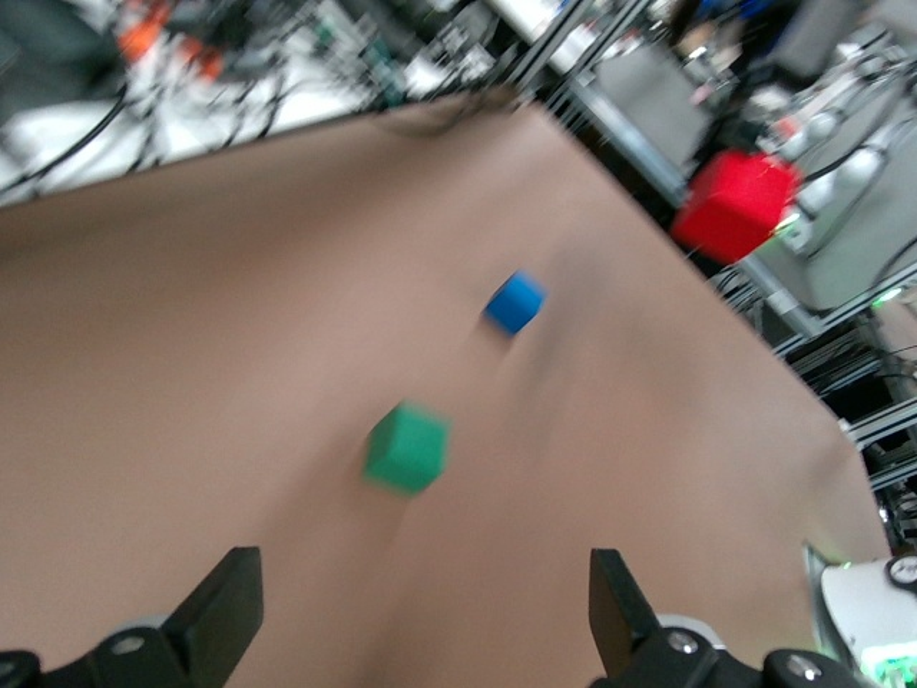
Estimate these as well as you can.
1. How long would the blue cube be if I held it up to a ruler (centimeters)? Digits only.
7.5
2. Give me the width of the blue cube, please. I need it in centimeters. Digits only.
5.3
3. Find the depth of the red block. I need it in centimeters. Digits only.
31.0
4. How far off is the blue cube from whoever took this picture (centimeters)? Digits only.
67.7
